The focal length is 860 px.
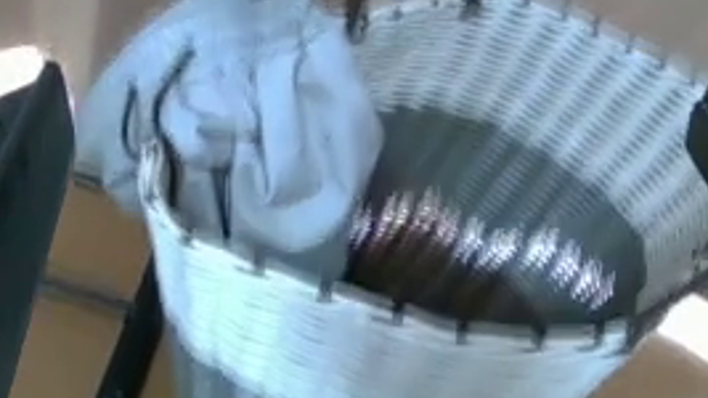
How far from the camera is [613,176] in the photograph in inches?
34.37

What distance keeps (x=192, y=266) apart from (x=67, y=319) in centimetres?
48.9

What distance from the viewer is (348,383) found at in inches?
21.79

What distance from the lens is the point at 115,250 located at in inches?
40.07

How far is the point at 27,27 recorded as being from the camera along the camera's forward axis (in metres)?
1.080

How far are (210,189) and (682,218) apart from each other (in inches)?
18.29

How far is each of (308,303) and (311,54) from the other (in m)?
0.170

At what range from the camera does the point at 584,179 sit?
888 millimetres

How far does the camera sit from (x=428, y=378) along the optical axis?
527 millimetres

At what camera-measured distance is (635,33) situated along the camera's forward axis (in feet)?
2.962

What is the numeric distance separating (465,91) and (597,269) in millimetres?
232

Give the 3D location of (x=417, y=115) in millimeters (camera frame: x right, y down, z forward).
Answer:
(64, -84, 861)

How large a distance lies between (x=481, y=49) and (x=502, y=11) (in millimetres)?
42

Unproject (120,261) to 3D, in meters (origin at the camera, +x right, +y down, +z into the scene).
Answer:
(-0.271, 0.071, 1.009)

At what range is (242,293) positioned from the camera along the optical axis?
1.682 feet

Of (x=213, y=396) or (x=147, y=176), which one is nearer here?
(x=147, y=176)

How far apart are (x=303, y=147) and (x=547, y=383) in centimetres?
21.6

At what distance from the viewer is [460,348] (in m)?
0.495

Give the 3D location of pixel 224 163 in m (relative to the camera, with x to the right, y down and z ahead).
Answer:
(-0.084, -0.024, 0.566)
